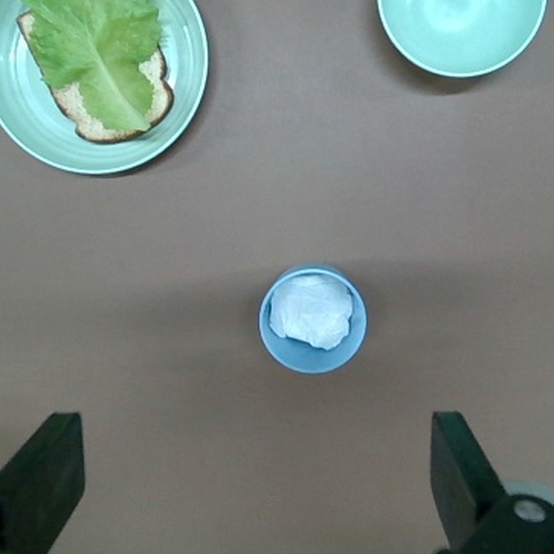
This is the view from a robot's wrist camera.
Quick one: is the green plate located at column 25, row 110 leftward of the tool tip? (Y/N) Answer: Y
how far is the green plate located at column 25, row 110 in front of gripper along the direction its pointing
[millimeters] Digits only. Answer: 368
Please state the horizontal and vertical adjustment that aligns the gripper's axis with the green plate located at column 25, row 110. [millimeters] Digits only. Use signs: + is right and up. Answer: -230, 111
